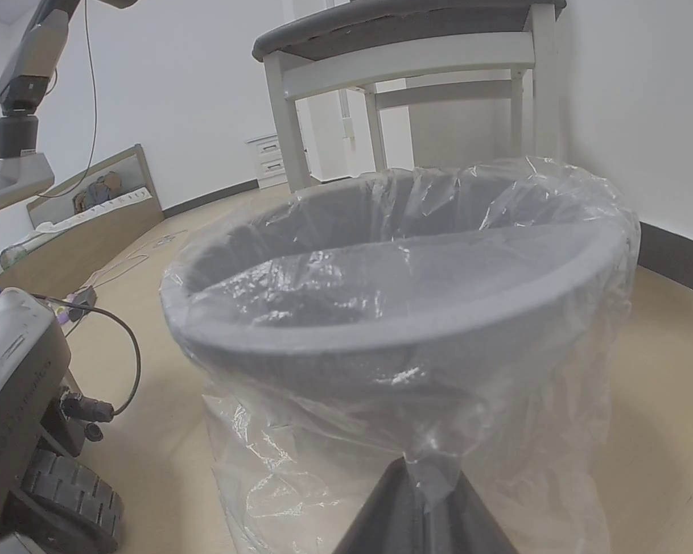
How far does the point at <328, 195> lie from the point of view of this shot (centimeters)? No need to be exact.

about 23 cm

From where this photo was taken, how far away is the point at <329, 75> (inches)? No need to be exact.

about 13 in

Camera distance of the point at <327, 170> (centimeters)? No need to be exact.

about 150 cm

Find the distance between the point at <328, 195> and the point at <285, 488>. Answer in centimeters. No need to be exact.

about 25 cm

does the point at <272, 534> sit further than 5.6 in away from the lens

yep

